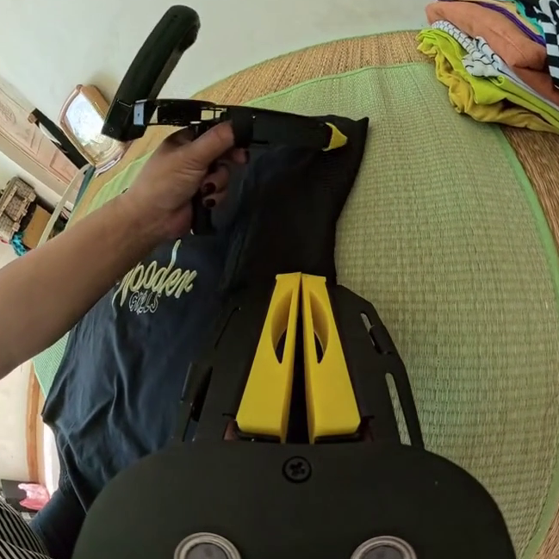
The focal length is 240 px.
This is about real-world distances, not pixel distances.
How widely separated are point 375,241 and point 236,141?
13.8cm

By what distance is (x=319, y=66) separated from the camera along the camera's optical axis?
35.6 centimetres

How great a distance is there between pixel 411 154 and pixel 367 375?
0.728 feet

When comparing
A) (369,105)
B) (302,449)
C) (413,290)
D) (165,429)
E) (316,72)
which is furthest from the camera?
(316,72)

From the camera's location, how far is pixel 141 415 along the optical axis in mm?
218

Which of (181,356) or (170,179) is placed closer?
(170,179)

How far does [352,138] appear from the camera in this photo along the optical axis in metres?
0.223

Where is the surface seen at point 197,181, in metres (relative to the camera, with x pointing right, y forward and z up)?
(-0.068, 0.185, 0.081)

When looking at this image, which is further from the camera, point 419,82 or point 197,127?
point 419,82

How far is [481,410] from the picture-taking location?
0.101 metres

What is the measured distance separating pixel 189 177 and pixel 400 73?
1.133 ft

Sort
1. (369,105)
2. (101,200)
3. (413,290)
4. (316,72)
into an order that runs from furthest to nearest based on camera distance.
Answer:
1. (101,200)
2. (316,72)
3. (369,105)
4. (413,290)

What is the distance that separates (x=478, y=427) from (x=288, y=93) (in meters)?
0.497

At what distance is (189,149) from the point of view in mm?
169

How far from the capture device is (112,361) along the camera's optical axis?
0.909 ft

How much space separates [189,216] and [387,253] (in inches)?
6.73

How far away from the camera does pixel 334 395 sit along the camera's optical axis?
0.211 ft

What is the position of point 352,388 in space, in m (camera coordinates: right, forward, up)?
(0.022, 0.066, -0.033)

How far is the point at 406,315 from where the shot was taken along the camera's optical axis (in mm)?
149

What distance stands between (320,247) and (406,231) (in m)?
0.071

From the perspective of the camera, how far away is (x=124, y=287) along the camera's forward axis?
32.5 cm

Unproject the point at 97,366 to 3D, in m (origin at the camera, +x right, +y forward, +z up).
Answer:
(-0.276, 0.292, -0.128)

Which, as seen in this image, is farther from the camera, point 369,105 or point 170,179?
point 369,105
